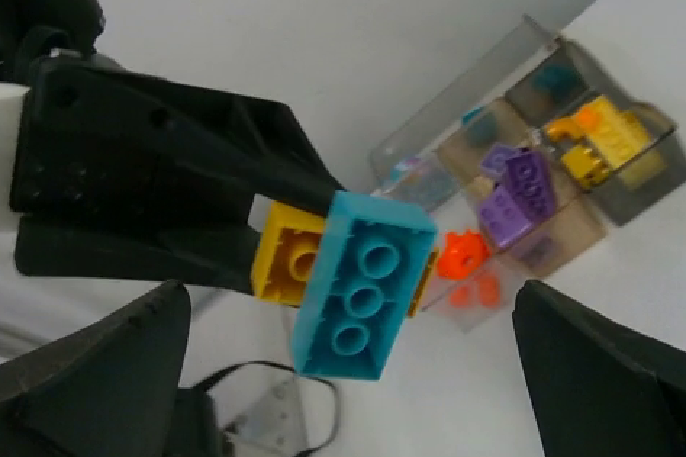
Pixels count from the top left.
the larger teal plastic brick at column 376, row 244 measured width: 34 millimetres
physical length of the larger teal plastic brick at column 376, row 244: 65 millimetres
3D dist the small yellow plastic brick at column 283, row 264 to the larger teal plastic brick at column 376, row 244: 43 millimetres
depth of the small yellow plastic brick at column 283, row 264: 207 millimetres
